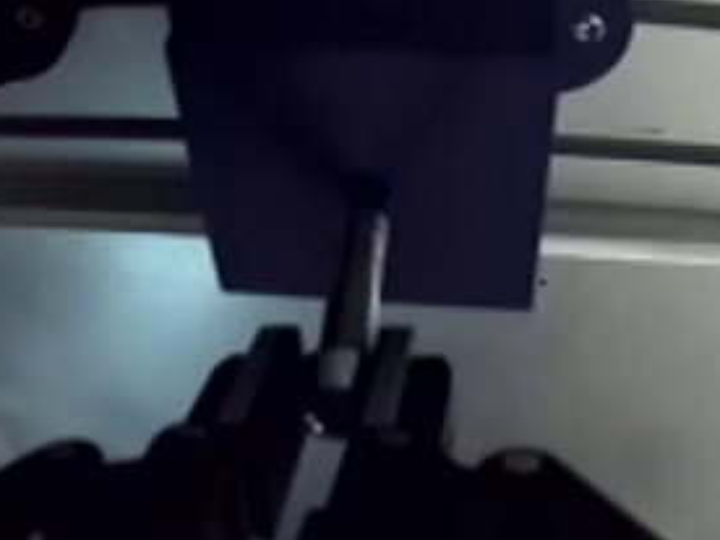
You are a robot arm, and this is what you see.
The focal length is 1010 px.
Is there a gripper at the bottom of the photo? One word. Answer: Yes
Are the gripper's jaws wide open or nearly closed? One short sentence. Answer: The jaws are nearly closed around a slim rod-like object.
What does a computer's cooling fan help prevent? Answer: Overheating
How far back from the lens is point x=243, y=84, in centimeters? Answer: 18.8 cm
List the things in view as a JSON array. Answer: ["black gripper", "slim metallic rod-like object", "dark panel", "horizontal bars", "pale surface"]
